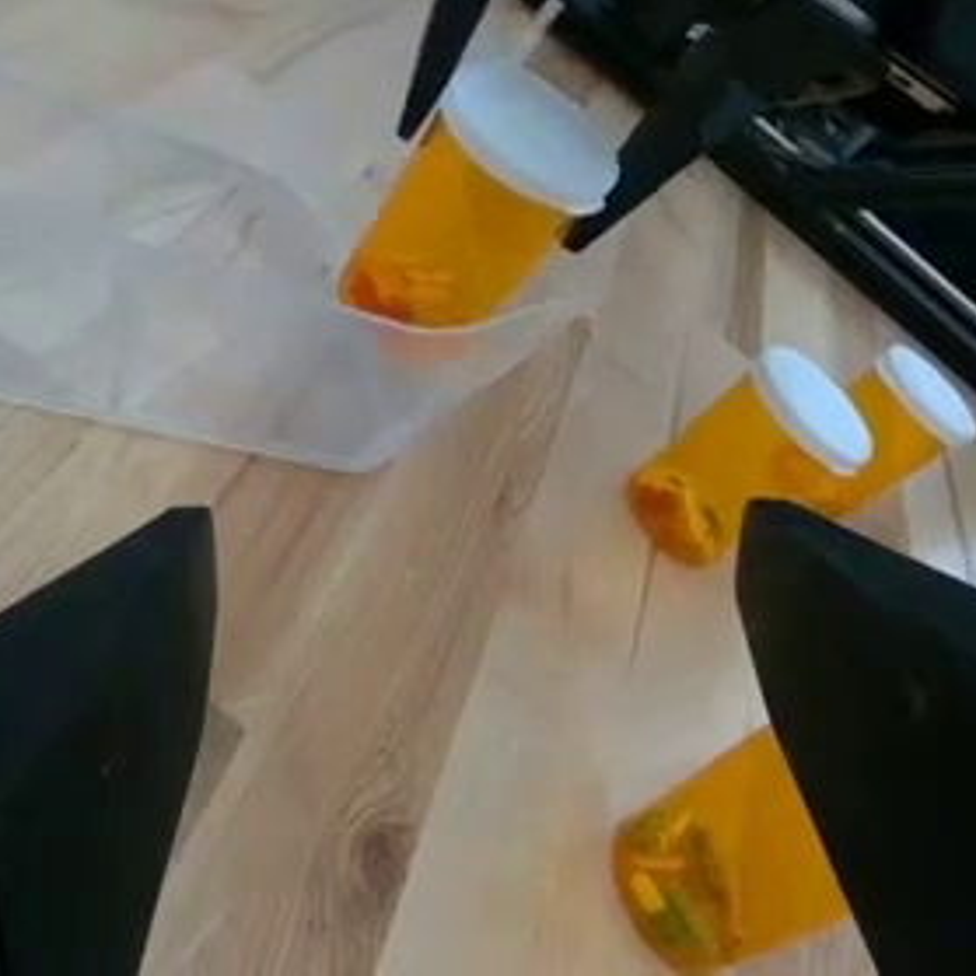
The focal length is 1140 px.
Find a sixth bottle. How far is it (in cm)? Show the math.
Position in the image: (463, 215)
Edge pixels: (411, 162), (559, 247)
Size in pixels = sqrt((559 - 411)**2 + (247 - 162)**2) = 171 px
Physical size ~ 4.0 cm
Distance = focal length * physical size / size in pixels = 1140 * 4.0 / 171 = 26.7 cm
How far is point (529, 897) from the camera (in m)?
0.24
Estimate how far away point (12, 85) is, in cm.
32.5
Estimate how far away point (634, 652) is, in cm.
32.7
